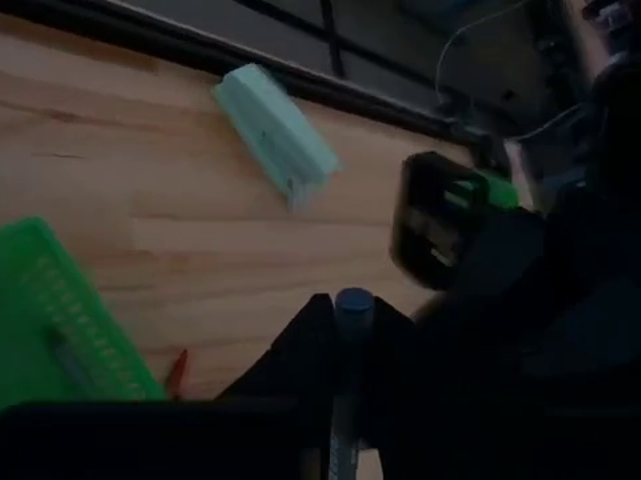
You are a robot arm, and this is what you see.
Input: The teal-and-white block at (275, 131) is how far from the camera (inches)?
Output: I'd say 13.7 inches.
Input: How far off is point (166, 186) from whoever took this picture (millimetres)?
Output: Close to 310 millimetres.
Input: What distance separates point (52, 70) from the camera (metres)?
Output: Its depth is about 0.278 metres.
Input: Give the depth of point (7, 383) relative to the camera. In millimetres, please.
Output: It's roughly 217 millimetres from the lens.
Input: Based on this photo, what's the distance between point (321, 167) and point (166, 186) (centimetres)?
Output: Just about 11.9 centimetres.
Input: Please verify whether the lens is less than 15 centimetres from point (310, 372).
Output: Yes
